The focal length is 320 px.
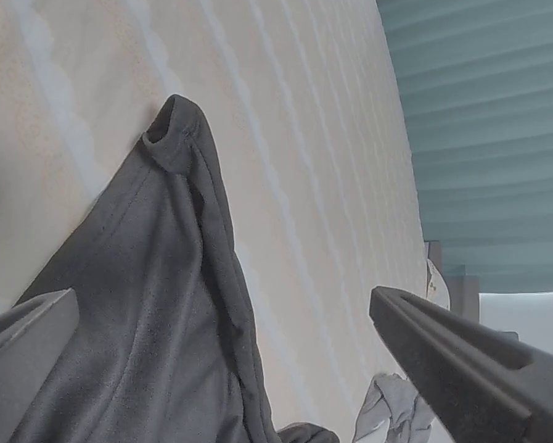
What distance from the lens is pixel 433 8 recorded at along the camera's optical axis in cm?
108.7

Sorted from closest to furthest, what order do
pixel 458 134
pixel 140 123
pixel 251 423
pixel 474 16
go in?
pixel 140 123
pixel 251 423
pixel 474 16
pixel 458 134

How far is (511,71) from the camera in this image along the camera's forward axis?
3.626 ft

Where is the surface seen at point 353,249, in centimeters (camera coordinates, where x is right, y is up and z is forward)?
(12.0, -4.6, 51.1)

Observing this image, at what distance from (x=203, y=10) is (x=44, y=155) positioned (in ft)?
0.557

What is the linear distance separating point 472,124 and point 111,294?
1.568 meters

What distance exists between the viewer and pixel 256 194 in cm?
27.8

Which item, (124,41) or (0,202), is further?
(124,41)

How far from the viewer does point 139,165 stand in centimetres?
16.9

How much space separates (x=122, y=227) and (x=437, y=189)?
5.476 feet

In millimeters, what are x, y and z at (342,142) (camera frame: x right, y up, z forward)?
(102, 116, 476)

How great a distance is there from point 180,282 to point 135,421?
8.8 cm

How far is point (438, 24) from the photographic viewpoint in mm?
1121

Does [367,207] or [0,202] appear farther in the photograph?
[367,207]

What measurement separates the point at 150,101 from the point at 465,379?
0.634ft

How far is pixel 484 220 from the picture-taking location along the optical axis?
1.560 m

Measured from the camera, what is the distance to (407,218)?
997 millimetres

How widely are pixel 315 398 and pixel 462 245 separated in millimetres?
1626

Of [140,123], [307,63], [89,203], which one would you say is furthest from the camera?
[307,63]

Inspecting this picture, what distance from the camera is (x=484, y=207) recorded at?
1514mm

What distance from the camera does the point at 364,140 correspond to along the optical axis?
1.926 ft

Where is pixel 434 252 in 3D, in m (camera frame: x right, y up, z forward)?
(0.856, -0.191, 1.717)
